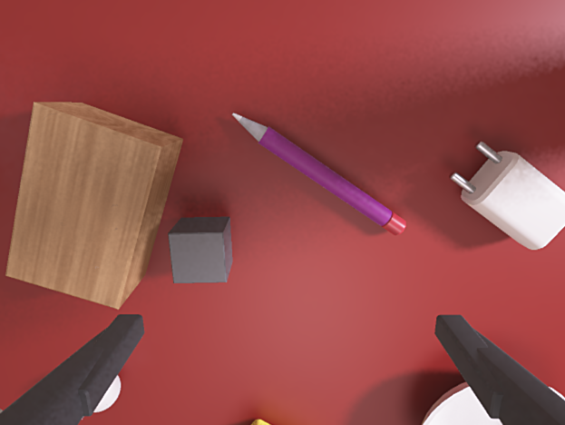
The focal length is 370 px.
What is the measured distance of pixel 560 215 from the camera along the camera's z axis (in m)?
0.18

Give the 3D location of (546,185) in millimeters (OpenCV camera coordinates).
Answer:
(129, -13, 179)

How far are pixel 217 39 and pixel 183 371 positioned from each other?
19.5cm

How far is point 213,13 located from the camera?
17.5 centimetres

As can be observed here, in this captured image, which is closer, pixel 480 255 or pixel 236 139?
pixel 236 139

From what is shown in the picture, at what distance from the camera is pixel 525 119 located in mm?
191

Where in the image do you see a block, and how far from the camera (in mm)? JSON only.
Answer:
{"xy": [200, 250], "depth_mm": 180}

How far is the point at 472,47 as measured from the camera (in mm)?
181

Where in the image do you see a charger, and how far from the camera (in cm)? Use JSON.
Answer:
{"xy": [516, 198], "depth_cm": 18.0}

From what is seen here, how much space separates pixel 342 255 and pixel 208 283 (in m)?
0.08

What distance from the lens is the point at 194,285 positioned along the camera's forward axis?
215 mm

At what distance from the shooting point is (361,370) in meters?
0.23

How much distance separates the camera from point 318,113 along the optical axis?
189 millimetres

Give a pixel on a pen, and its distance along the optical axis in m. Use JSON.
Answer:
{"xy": [324, 176], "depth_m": 0.188}

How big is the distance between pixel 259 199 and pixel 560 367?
22.1cm

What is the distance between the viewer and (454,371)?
23.5 centimetres

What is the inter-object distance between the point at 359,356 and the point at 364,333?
1.7 centimetres

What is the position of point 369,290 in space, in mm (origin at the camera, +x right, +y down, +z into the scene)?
(52, 46, 218)

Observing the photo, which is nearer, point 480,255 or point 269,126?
point 269,126

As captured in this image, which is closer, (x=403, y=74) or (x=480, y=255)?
(x=403, y=74)
